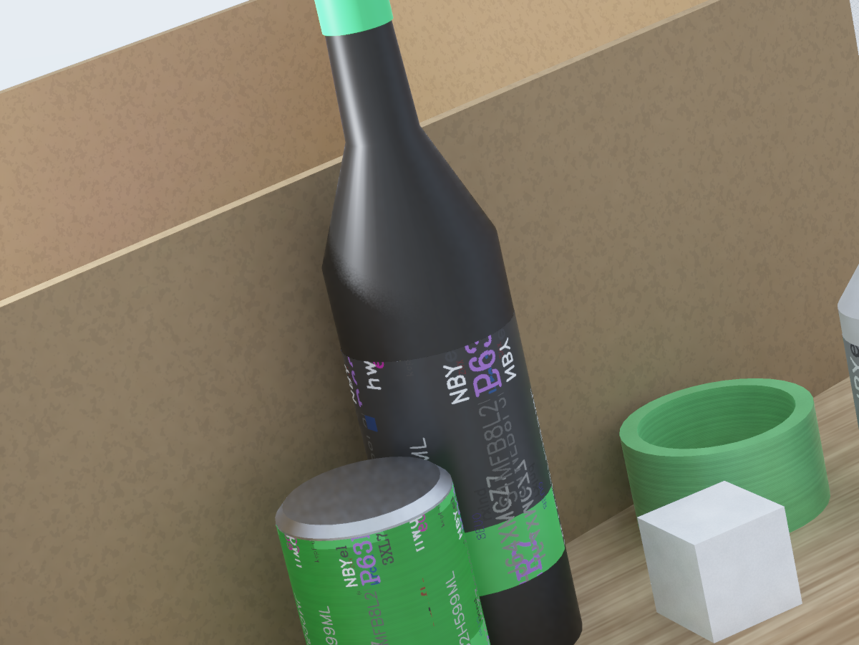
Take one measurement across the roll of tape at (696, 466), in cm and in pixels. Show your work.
Actual span: about 9.1 cm
Edge pixels: (628, 479), (821, 444)
Apparent span = sqrt((821 - 628)^2 + (479 - 444)^2) = 196 px
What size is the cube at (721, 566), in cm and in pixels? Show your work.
Actual span: about 6.7 cm
Edge pixels: (705, 489), (735, 633)
Apparent span = sqrt((735 - 705)^2 + (633 - 489)^2) = 147 px
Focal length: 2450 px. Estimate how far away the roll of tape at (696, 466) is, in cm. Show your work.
Distance = focal length * actual span / apparent span = 2450 * 9.1 / 196 = 113.8 cm
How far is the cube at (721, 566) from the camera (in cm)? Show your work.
Distance = focal length * actual span / apparent span = 2450 * 6.7 / 147 = 111.7 cm
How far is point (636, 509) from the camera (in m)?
1.166
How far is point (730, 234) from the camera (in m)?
1.234
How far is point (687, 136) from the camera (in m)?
1.207
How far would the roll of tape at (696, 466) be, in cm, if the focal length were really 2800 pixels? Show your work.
Distance = focal length * actual span / apparent span = 2800 * 9.1 / 196 = 130.0 cm
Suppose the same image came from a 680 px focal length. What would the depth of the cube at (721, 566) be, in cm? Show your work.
Distance = focal length * actual span / apparent span = 680 * 6.7 / 147 = 31.0 cm
